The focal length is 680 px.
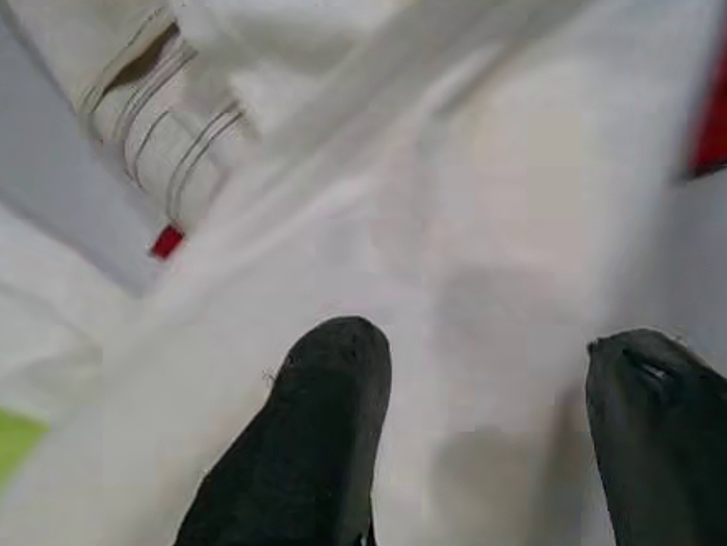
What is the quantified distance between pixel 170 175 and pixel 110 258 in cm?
4.8

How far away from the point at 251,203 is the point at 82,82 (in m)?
0.129

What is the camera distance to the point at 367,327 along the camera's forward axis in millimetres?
97

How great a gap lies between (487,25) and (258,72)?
0.247 ft

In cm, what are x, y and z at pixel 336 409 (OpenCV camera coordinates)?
(-0.3, 1.5, 7.5)

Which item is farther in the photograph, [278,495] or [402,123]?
[402,123]

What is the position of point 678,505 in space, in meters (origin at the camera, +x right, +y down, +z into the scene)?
(0.032, 0.023, 0.065)

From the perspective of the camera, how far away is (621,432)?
0.081 meters

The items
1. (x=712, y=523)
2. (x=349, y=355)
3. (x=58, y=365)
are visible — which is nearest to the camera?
(x=712, y=523)

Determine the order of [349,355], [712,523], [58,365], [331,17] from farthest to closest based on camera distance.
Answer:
[58,365]
[331,17]
[349,355]
[712,523]

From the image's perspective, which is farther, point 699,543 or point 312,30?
point 312,30

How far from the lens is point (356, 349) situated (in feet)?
0.292

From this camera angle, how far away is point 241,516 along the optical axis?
6.2 cm

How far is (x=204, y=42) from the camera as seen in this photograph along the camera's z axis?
21.6 cm

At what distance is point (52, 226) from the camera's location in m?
0.278

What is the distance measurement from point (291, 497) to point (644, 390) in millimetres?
43

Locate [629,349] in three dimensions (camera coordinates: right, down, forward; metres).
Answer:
(0.035, 0.010, 0.085)

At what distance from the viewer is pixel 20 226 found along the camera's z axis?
28.3cm

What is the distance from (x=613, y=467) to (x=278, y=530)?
0.151 ft

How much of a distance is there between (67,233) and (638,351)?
0.244m

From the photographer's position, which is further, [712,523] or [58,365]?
[58,365]

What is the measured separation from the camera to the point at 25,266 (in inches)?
10.82

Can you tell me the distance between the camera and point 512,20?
167mm
